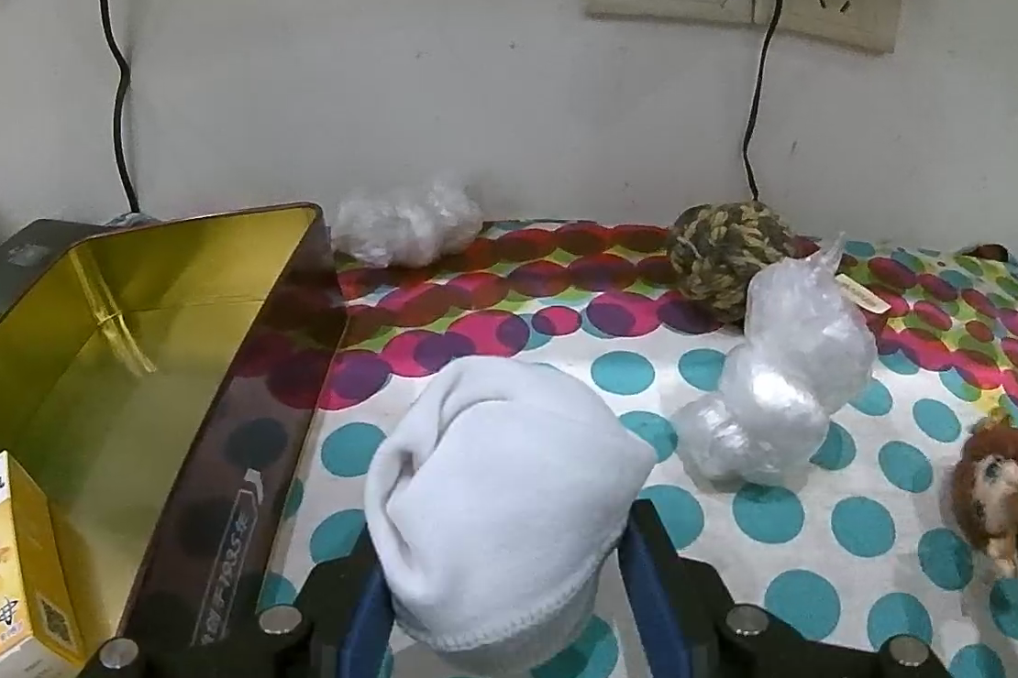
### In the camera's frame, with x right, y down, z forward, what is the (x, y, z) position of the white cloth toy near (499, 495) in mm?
[-2, 24, 98]

